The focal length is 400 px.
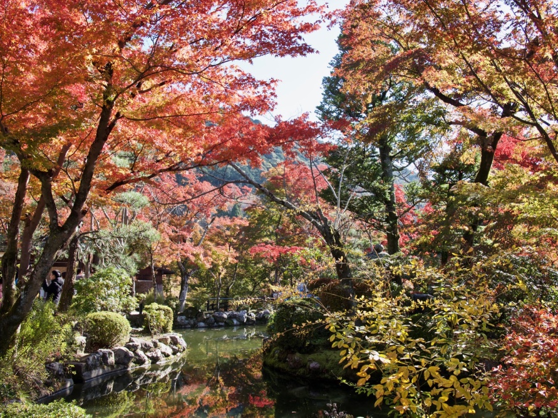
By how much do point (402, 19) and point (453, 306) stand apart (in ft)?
23.0

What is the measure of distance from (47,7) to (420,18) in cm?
537

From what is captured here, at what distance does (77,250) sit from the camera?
1003 cm

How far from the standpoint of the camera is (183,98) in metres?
5.57

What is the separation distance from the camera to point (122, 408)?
20.1 ft

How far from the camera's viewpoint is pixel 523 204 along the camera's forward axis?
5.24 m

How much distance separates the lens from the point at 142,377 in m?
8.18

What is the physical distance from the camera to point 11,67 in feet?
15.7

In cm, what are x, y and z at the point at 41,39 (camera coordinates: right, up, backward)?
(-296, 212, -506)

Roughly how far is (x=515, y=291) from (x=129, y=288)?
34.5 feet

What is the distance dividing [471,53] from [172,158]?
4636mm

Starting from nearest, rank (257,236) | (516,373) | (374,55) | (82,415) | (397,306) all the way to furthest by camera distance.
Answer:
(516,373) < (397,306) < (82,415) < (374,55) < (257,236)

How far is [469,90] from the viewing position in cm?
749

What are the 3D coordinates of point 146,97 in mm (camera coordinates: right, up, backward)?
(-1874, 1579, -5716)

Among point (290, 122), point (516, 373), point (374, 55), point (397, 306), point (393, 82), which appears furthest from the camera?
point (393, 82)

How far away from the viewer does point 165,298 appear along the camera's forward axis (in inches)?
674

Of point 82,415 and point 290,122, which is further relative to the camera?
point 290,122

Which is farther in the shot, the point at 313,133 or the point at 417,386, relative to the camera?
the point at 313,133

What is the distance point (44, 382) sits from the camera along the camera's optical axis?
251 inches

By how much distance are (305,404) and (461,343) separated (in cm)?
446

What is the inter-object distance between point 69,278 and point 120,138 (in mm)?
4634

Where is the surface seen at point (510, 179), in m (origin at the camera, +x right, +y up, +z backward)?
(3.78, 0.48, -6.43)

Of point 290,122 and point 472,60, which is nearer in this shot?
point 472,60
